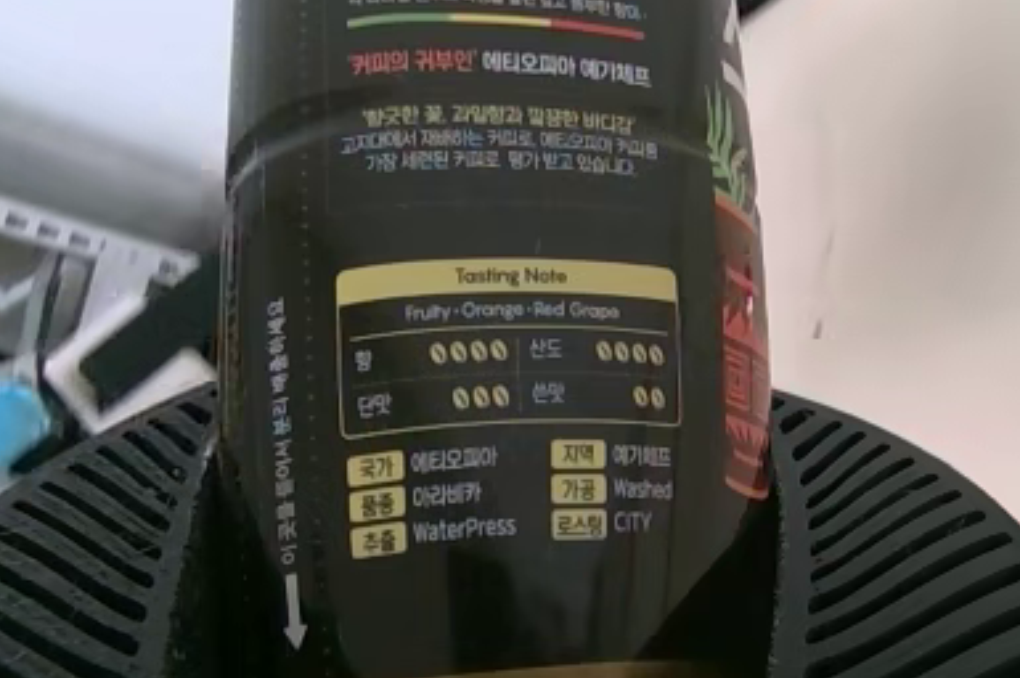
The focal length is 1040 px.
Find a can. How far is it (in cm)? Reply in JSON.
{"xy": [504, 536], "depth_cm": 9.1}
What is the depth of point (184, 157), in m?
1.06
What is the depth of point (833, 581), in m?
0.09
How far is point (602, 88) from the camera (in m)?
0.10
